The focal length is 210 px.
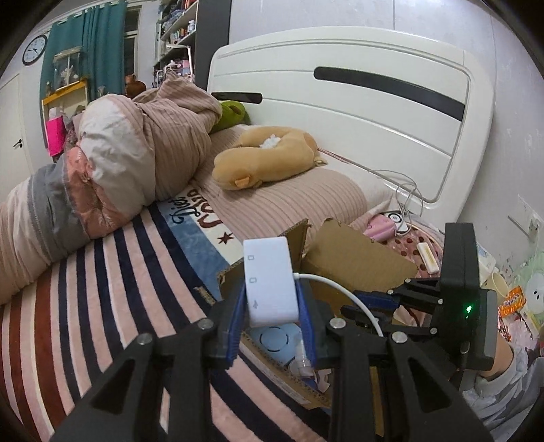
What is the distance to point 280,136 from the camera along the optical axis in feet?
1.980

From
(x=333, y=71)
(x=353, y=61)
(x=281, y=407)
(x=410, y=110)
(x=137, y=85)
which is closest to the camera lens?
(x=281, y=407)

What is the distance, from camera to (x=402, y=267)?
215 millimetres

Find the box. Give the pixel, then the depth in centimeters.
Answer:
[357,262], 24.6 centimeters

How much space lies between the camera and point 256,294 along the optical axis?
112 millimetres

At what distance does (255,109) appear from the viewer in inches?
34.86

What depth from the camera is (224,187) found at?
0.483 meters

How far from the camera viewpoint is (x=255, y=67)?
0.784 meters

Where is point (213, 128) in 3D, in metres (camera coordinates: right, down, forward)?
(-0.224, -0.390, 0.711)

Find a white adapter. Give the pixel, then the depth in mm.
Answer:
[270, 284], 115 mm

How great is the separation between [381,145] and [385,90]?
179 mm

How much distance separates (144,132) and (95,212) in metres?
0.250

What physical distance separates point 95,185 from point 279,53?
0.851 metres

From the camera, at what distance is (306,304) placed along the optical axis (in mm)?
96

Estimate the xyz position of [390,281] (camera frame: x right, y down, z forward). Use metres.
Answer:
(0.146, 0.063, 0.220)

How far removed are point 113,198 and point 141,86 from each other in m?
2.146

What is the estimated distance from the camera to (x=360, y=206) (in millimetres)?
448

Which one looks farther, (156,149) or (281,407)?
(156,149)

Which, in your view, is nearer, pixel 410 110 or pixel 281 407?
pixel 281 407
